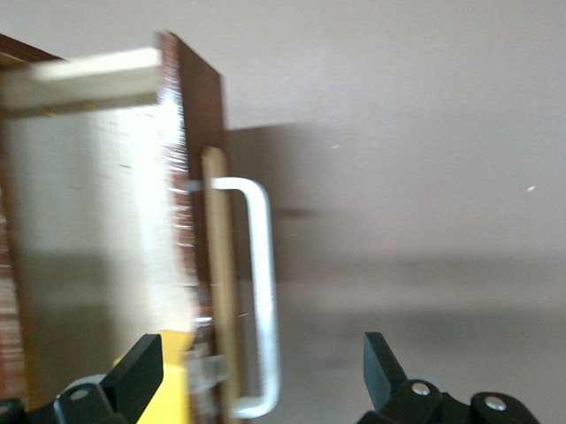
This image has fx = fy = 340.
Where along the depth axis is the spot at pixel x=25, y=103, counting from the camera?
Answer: 236 millimetres
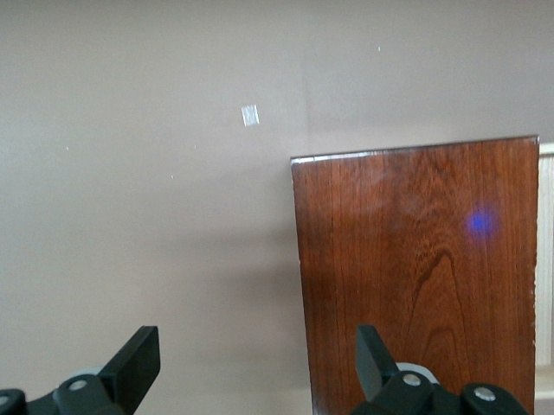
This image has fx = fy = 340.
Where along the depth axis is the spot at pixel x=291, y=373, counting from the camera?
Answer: 612 millimetres
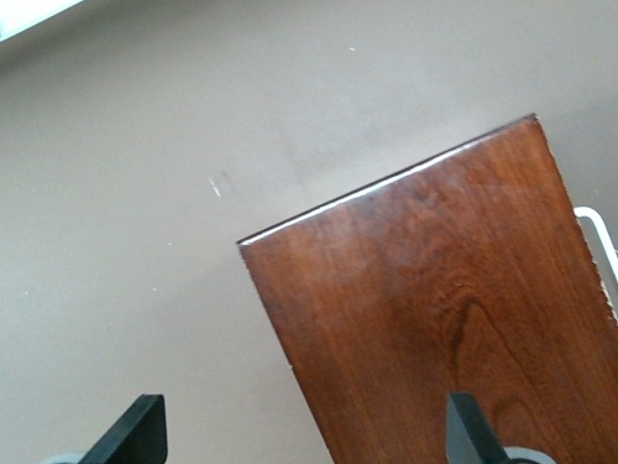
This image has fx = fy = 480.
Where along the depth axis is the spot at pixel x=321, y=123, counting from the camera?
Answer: 584 millimetres
